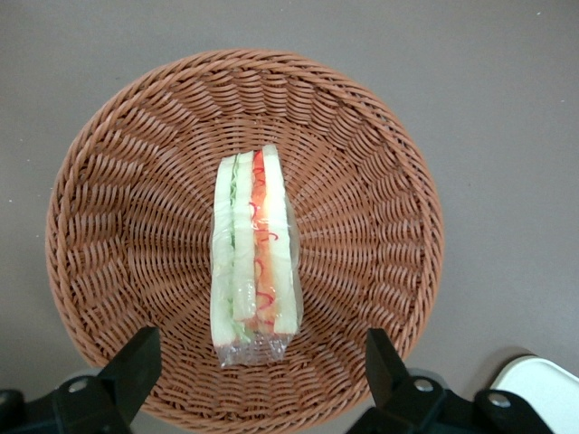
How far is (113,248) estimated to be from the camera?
29.1cm

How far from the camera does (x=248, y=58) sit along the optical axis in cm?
24.5

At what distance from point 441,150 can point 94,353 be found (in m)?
0.331

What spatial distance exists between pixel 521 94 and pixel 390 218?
0.555 feet

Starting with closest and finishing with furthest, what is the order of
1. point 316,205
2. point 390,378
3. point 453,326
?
point 390,378 → point 316,205 → point 453,326

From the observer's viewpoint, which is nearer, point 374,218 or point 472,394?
point 374,218

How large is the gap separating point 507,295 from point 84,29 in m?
0.444

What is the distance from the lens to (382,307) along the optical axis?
0.292 meters

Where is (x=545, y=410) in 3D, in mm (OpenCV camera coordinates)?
(250, 185, 344)

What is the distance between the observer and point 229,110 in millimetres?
286

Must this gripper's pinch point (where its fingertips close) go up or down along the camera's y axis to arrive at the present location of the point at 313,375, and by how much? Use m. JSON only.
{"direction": "down", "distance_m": 0.078}

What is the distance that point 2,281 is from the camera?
0.305m

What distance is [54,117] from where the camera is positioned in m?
0.294

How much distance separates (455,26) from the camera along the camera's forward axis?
304 millimetres

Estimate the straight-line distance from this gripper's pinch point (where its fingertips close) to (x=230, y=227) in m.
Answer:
0.085

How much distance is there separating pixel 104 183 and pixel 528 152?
1.204 feet

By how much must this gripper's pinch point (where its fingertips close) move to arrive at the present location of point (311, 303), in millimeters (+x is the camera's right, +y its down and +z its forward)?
(29, 19, 143)

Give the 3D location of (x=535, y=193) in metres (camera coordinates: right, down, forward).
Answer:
(0.226, -0.027, 0.324)

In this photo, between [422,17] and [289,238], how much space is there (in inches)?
9.16

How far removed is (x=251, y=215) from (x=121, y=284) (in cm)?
14.6

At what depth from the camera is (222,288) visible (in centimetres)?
20.1

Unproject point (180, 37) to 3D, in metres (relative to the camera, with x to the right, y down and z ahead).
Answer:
(-0.094, -0.155, 0.293)

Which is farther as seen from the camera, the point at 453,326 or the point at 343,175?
the point at 453,326

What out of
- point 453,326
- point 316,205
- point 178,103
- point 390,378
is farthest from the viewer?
point 453,326

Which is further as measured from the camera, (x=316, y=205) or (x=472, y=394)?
(x=472, y=394)

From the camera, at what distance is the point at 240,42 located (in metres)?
0.296

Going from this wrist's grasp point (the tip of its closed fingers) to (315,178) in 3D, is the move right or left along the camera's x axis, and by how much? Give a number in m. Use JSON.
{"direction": "right", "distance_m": 0.032}
